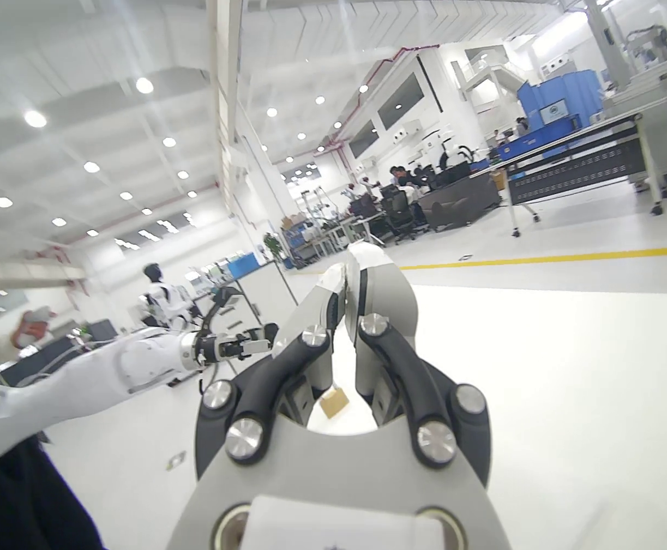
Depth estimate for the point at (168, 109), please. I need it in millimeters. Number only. 3720
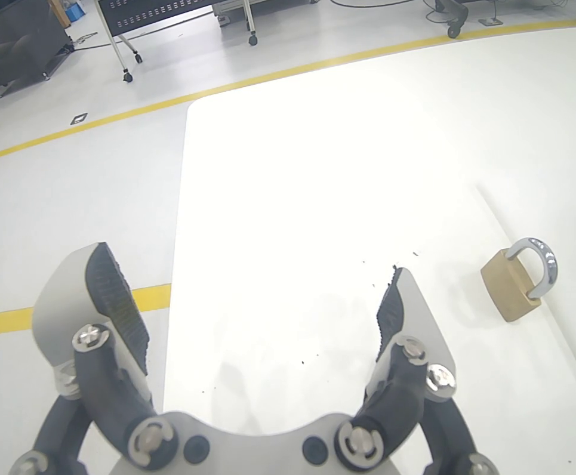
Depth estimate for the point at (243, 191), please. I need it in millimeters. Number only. 329
